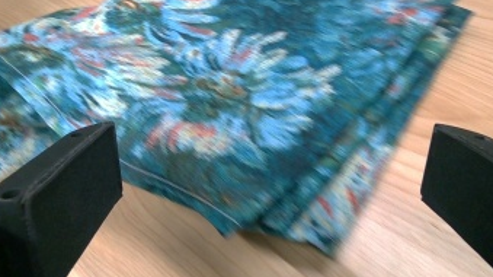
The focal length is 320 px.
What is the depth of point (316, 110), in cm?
15.0
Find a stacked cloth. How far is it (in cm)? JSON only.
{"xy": [240, 82], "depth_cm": 16.9}
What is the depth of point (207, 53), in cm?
18.7
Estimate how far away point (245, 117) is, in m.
0.150
